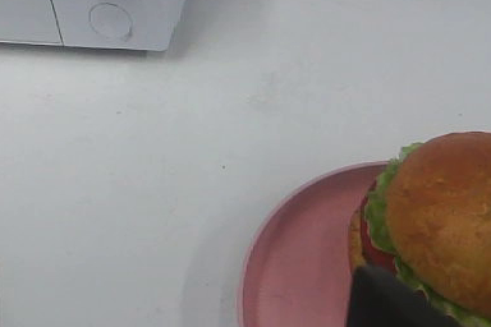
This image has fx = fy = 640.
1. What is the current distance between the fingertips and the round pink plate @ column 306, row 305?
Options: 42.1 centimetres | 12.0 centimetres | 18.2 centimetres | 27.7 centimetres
27.7 centimetres
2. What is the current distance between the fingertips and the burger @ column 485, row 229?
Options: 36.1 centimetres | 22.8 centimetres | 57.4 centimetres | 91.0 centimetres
22.8 centimetres
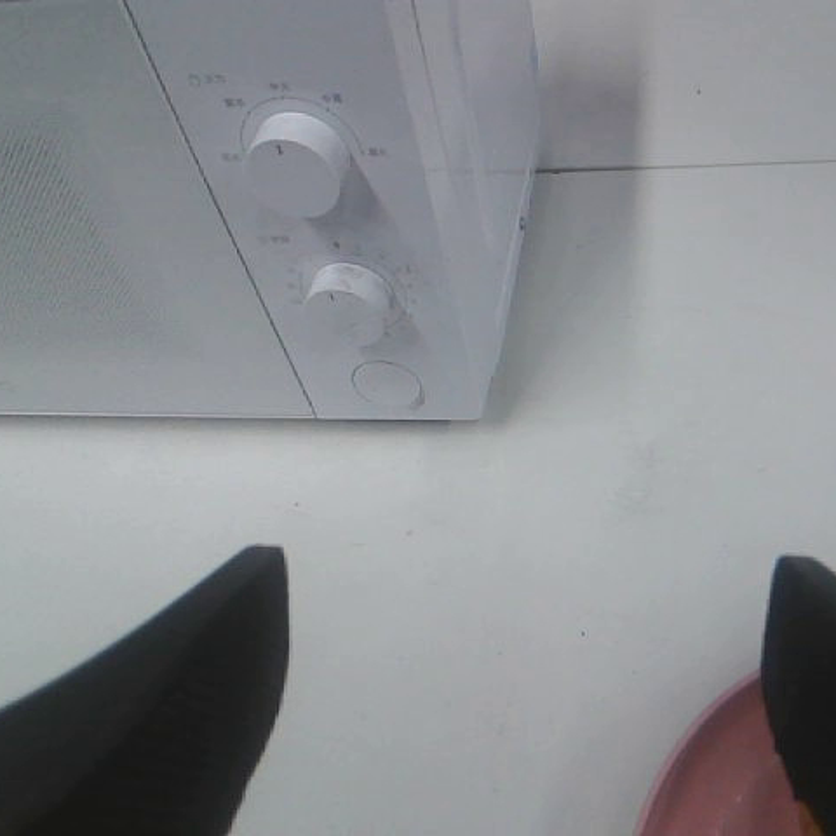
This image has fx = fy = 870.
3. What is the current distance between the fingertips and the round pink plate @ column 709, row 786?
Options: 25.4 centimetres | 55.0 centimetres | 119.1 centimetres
25.4 centimetres
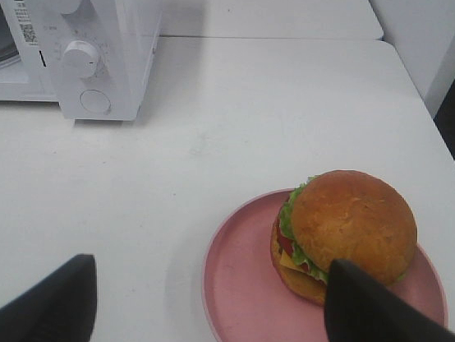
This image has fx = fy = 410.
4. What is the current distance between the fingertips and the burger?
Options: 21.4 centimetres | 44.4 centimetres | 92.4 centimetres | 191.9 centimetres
21.4 centimetres
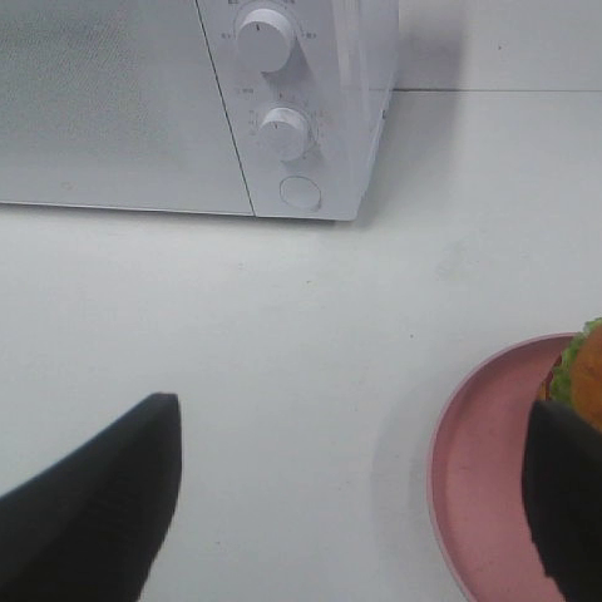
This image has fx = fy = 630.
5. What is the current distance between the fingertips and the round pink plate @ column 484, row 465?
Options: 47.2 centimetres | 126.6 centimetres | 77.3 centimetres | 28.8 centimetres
28.8 centimetres
